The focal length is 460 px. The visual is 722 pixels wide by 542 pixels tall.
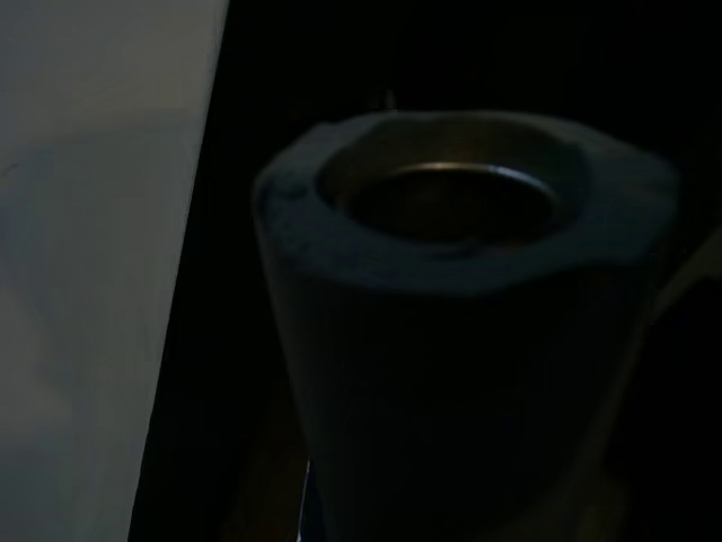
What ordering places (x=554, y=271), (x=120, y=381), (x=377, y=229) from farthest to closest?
(x=120, y=381) > (x=377, y=229) > (x=554, y=271)

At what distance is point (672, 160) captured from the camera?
0.086 m

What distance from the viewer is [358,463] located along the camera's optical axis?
67mm

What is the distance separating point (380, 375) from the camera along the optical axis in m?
0.057

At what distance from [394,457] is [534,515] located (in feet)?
0.094

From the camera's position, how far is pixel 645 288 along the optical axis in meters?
0.065

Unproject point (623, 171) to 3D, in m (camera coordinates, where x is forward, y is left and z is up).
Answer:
(0.073, -0.042, 0.015)

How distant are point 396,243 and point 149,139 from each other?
0.082 m

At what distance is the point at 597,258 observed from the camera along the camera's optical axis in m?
0.055

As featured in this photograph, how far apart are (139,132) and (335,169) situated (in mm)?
64

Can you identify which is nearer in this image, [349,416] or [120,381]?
[349,416]

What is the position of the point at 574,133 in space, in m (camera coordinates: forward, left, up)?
(0.078, -0.036, 0.022)

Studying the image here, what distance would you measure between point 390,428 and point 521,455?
20mm

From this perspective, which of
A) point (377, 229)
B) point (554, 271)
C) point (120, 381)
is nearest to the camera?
point (554, 271)

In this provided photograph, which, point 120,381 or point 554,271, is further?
point 120,381

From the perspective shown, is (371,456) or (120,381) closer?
(371,456)

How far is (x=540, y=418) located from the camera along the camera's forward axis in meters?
0.061

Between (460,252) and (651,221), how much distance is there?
2.9 centimetres

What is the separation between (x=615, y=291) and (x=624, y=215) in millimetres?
13

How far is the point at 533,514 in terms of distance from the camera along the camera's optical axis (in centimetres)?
7.3

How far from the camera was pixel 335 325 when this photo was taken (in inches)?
2.19

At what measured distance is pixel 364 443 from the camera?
0.210ft

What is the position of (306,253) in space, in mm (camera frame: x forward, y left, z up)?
(56, 7, 1)
